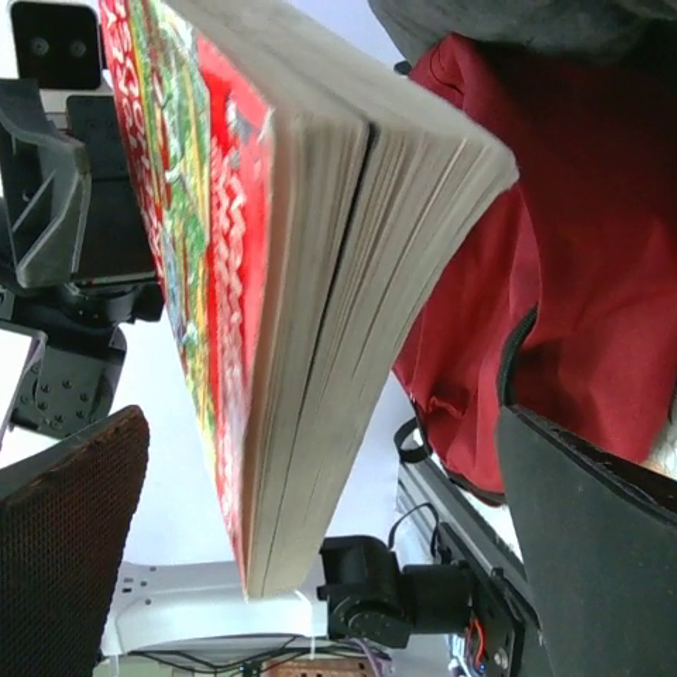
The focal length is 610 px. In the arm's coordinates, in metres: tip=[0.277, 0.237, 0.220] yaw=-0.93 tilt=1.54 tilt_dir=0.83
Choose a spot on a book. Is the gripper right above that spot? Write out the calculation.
Book: pixel (319, 179)
Going straight down, the gripper lands at: (324, 420)
Gap right in the picture ≈ 0.073 m
Gap up in the picture ≈ 0.006 m
Picture right, in the arm's axes = (cos(yaw), sin(yaw)) = (cos(-0.93), sin(-0.93)) = (0.598, -0.802)
Picture up, in the arm's axes = (-sin(yaw), cos(yaw)) = (0.802, 0.598)
Move = gap right × picture right + gap up × picture up = 0.073 × (0.598, -0.802) + 0.006 × (0.802, 0.598) = (0.048, -0.055) m
Goal = tip + move = (0.277, 0.237) + (0.048, -0.055) = (0.325, 0.182) m
Distance to move = √(0.048² + (-0.055)²) = 0.073 m
Lined up (within 0.02 m)? 0.073 ≥ 0.02, so no
